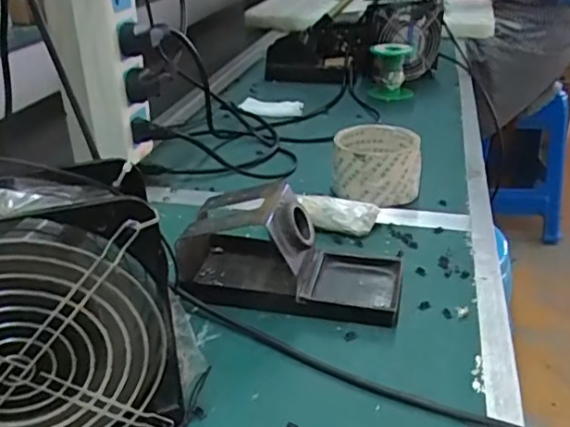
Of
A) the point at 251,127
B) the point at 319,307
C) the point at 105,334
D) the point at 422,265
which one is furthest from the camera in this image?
the point at 251,127

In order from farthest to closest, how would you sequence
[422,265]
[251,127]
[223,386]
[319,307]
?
[251,127], [422,265], [319,307], [223,386]

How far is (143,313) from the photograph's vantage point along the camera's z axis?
288 mm

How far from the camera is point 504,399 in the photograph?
344 mm

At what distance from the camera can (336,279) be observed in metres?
0.455

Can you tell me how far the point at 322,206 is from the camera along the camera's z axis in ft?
1.725

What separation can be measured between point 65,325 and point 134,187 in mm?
78

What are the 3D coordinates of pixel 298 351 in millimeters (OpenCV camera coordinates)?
(9, 91, 386)

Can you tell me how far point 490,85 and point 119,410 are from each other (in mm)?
1825

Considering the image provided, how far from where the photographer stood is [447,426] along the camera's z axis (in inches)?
13.11

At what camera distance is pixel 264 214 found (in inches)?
16.01

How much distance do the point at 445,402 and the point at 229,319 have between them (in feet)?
0.503

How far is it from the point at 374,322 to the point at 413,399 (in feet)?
0.232

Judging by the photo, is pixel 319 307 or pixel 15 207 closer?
pixel 15 207

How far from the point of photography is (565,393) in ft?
4.515

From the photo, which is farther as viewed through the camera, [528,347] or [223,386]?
[528,347]

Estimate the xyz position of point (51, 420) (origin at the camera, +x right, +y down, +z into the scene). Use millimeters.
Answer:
(-117, 104, 294)

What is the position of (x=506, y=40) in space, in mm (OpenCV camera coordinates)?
(666, -521, 1768)

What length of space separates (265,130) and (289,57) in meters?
0.296

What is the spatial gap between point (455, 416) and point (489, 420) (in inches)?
0.73

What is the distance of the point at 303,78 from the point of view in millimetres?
992

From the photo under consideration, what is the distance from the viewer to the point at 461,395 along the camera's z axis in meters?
0.351

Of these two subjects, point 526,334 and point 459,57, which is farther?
point 526,334
